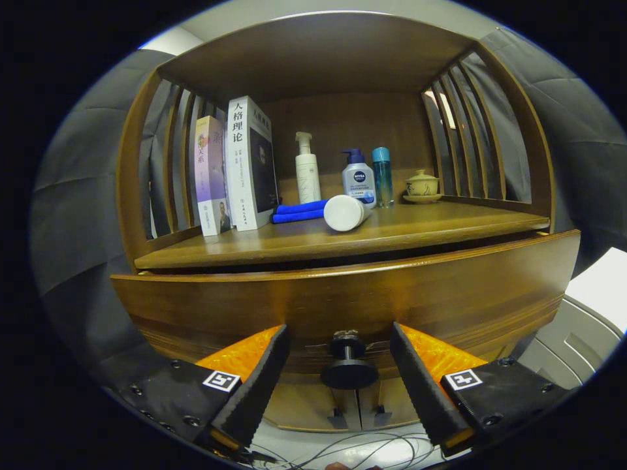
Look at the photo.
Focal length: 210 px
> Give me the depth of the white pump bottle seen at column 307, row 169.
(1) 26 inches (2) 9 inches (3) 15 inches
(3)
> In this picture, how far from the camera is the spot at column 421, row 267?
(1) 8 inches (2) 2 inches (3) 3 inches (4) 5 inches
(4)
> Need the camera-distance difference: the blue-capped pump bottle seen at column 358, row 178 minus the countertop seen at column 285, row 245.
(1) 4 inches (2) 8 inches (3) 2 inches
(2)
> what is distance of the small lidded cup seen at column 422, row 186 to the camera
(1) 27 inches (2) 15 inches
(2)
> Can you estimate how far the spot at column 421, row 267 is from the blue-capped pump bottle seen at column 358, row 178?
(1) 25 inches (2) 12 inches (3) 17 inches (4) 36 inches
(2)
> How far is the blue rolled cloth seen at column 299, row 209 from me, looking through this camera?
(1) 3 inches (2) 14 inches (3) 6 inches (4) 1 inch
(2)
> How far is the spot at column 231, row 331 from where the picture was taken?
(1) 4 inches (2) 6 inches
(2)
